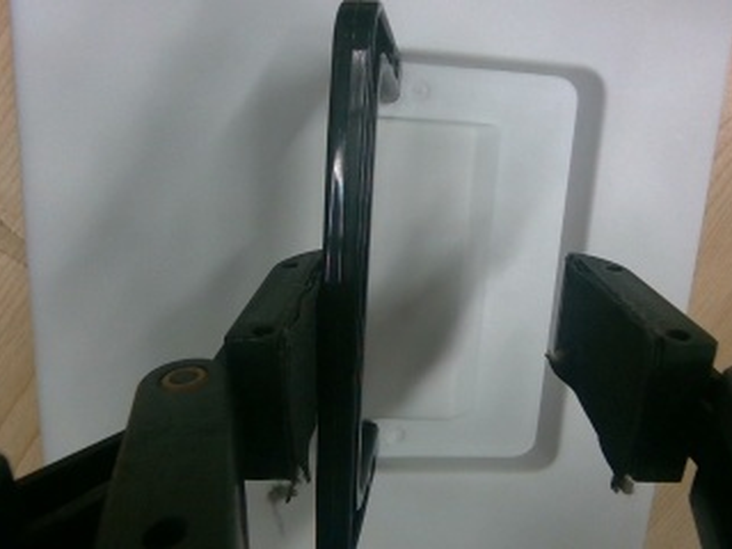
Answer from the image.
Between point (106,346) and point (659,518), the nearer to the camera turns out to be point (106,346).
Along the camera's viewing axis, point (502,415) is 14.4 centimeters out.
The z-distance from the camera to point (252,241) is 13.4 centimeters.
Point (188,307) is at a depth of 13.7 centimeters.
From the viewpoint of this photo, point (454,83) is 12.8 centimeters away.
The scene depth at point (669,152) is 12.9 centimeters.
